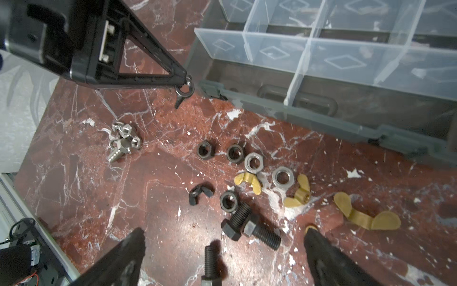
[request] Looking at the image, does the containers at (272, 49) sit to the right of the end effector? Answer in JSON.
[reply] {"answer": true}
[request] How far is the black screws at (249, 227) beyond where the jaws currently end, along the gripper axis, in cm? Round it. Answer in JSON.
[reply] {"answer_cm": 6}
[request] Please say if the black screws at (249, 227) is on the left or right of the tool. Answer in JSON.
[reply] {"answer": "right"}
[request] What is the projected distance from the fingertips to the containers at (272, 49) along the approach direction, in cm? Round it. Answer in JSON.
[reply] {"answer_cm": 15}
